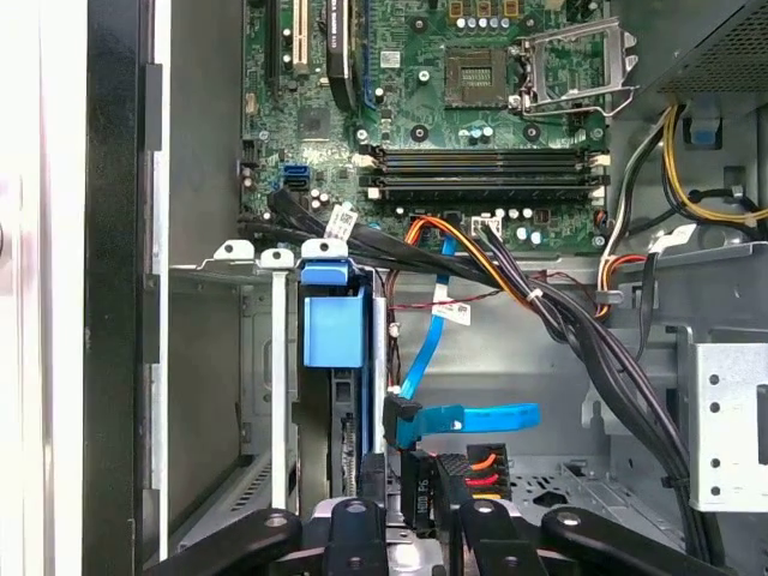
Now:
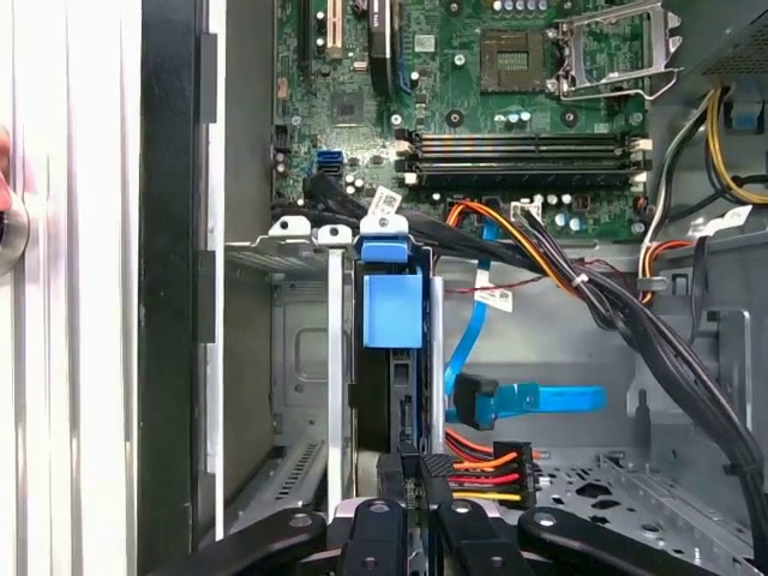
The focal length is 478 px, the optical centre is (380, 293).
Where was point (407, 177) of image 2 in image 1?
[370, 191]
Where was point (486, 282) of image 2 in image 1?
[444, 296]
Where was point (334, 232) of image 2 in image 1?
[276, 255]
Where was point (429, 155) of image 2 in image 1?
[393, 170]
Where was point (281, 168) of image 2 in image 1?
[248, 182]
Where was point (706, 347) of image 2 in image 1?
[665, 358]
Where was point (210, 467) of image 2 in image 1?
[155, 483]
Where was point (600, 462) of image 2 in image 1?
[561, 471]
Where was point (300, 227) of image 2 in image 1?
[244, 251]
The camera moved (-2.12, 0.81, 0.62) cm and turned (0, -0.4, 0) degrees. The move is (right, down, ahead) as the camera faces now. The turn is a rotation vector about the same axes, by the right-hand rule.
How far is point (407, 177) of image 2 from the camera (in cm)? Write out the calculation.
In image 1: (370, 191)
Lens distortion: small
With the camera's turn undone = (370, 191) rotated by (0, 0.4, 0) degrees = (373, 191)
Disparity in x = 373 - 407 = -34 px
Pixels from centre = 373 - 380 = -7 px
Depth = (focal length · move right - pixels from centre · move ahead) / disparity = (478 · (-2.12) - (-7) · 0.62) / (-34) = (-1013.36 - (-4.34)) / (-34) = -1009.02 / (-34) = 29.7 cm
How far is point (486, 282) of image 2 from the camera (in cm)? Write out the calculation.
In image 1: (444, 296)
Lens distortion: small
With the camera's turn undone = (444, 296) rotated by (0, 0.4, 0) degrees = (447, 296)
Disparity in x = 447 - 486 = -39 px
Pixels from centre = 447 - 380 = 67 px
Depth = (focal length · move right - pixels from centre · move ahead) / disparity = (478 · (-2.12) - 67 · 0.62) / (-39) = (-1013.36 - 41.54) / (-39) = -1054.9 / (-39) = 27.0 cm
